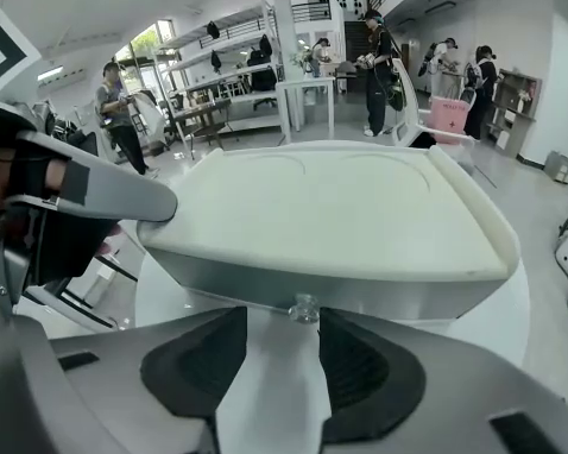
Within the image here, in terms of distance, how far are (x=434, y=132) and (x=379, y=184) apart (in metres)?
0.985

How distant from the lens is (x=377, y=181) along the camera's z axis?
124 millimetres

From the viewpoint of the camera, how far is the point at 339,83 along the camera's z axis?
13.463ft

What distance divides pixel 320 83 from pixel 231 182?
208.5 centimetres

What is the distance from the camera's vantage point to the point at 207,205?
0.131 meters

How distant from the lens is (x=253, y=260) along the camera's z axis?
3.75 inches

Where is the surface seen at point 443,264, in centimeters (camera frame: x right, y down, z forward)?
(8.0, 1.9, 7.2)

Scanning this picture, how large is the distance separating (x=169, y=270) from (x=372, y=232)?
0.165m

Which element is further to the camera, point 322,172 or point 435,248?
point 322,172

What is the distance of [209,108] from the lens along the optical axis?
1.938 metres

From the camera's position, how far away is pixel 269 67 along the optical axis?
2.099 m

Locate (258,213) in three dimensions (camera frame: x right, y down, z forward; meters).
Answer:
(-0.017, -0.009, 0.121)

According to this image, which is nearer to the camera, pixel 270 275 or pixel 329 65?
pixel 270 275

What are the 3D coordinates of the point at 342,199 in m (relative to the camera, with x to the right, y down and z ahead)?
(0.040, -0.019, 0.117)

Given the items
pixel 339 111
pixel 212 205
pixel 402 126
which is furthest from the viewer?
pixel 339 111

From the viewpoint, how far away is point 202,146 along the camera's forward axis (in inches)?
114.66

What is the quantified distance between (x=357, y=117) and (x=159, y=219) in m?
3.669

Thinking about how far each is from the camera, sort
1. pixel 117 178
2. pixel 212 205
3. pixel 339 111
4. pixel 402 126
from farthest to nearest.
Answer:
pixel 339 111 > pixel 402 126 > pixel 212 205 > pixel 117 178

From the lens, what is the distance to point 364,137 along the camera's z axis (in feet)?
7.317

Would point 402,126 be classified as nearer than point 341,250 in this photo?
No

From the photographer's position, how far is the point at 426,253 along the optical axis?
7.8 cm

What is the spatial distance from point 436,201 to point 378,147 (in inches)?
3.36

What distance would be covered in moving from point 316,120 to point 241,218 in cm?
357.9
